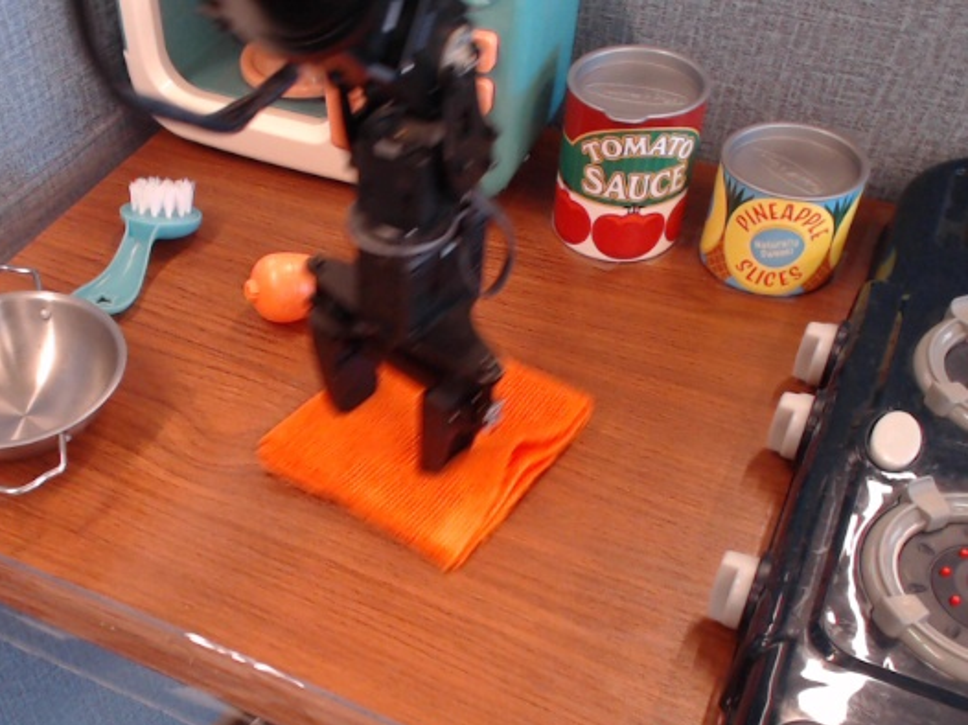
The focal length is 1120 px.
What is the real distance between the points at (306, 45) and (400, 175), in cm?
9.9
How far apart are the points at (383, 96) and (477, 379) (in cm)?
12.0
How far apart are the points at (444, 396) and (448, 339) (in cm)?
2.2
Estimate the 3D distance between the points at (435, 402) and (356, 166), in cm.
9.4
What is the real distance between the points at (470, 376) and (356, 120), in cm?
10.5
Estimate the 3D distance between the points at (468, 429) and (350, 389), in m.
0.059
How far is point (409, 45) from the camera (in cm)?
33.1
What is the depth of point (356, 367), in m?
0.489
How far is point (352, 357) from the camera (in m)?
0.484
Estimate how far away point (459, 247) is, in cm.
42.7
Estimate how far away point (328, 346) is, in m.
0.469
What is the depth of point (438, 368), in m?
0.447
